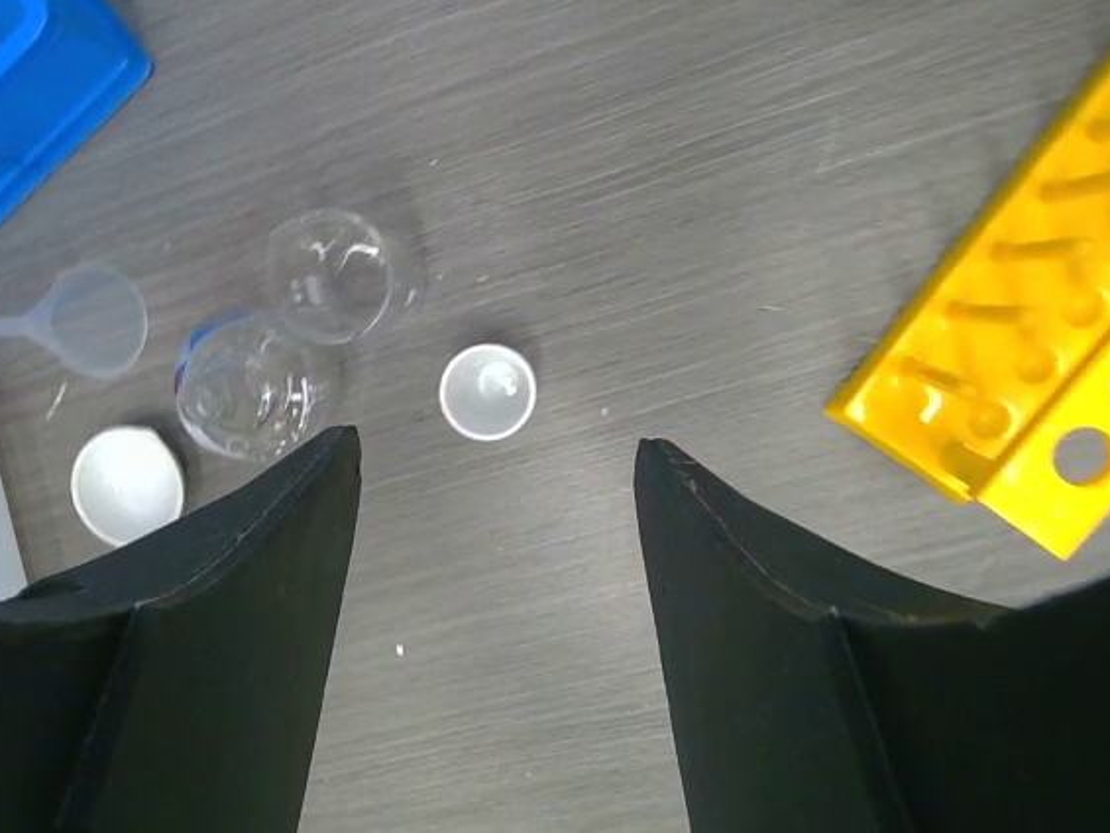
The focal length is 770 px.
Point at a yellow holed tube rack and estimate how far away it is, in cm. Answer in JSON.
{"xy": [1036, 362], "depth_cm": 29.8}
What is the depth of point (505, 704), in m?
0.412
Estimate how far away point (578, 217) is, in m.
0.383
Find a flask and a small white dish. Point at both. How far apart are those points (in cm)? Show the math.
Flask: pixel (333, 274), depth ≈ 40.0 cm
Small white dish: pixel (488, 391), depth ≈ 38.1 cm
Offset in the image plane ≈ 10.1 cm
Depth offset = 40.0 - 38.1 = 1.9 cm
Distance = √(offset in the image plane² + depth offset²) = √(10.1² + 1.9²) = 10.3 cm
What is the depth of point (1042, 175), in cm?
33.8
